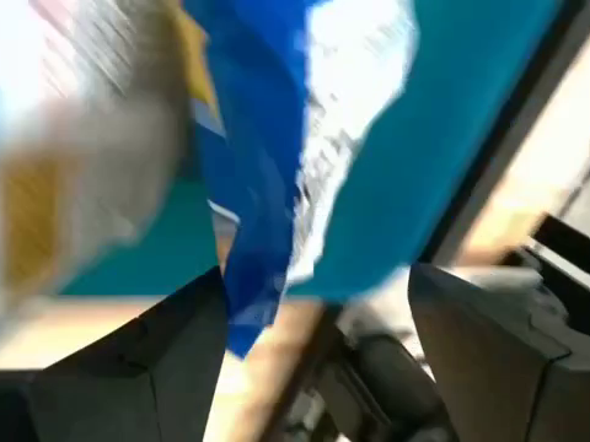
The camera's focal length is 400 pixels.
Straight-line range from the fingertips to the blue bag at <259, 149>: 2 inches.
